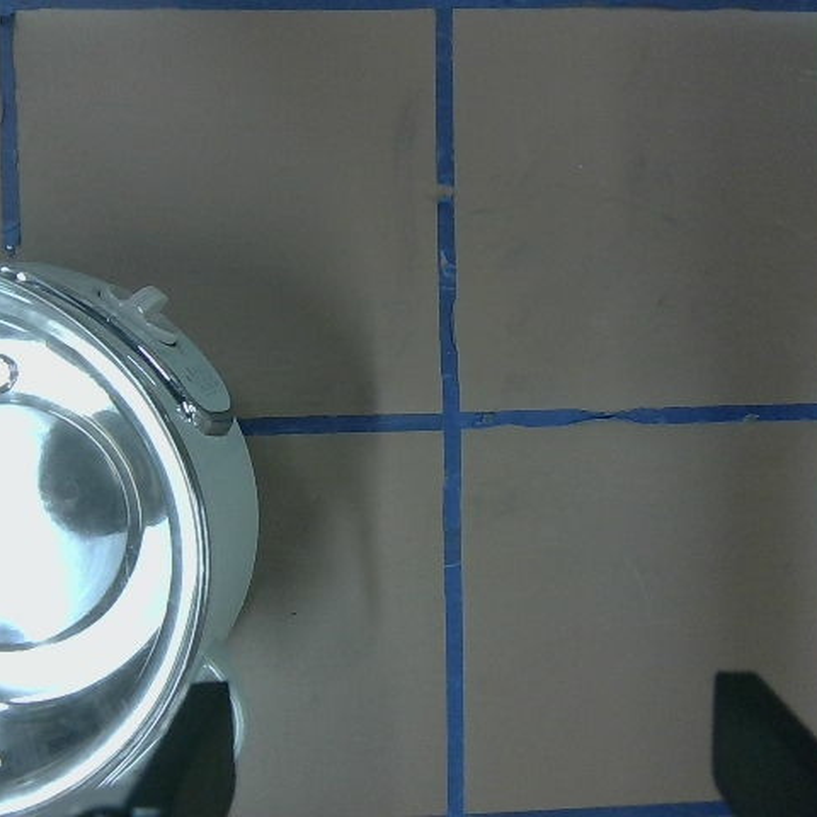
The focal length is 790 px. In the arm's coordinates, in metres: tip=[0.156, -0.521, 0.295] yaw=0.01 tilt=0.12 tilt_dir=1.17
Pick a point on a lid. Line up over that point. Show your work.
Lid: pixel (9, 421)
Where the gripper would land: (409, 516)
Error right in the image ≈ -0.204 m
Error up in the image ≈ 0.059 m
Image right, in the arm's axes = (cos(yaw), sin(yaw)) = (cos(0.01), sin(0.01)) = (1.000, 0.010)
Image up, in the arm's axes = (-sin(yaw), cos(yaw)) = (-0.010, 1.000)
Move = error right × image right + error up × image up = -0.204 × (1.000, 0.010) + 0.059 × (-0.010, 1.000) = (-0.205, 0.057) m
New position = tip + move = (0.156, -0.521) + (-0.205, 0.057) = (-0.049, -0.464) m
Distance to move = √((-0.205)² + 0.057²) = 0.213 m
Lined up before the move (within 0.02 m)? 0.213 ≥ 0.02, so no
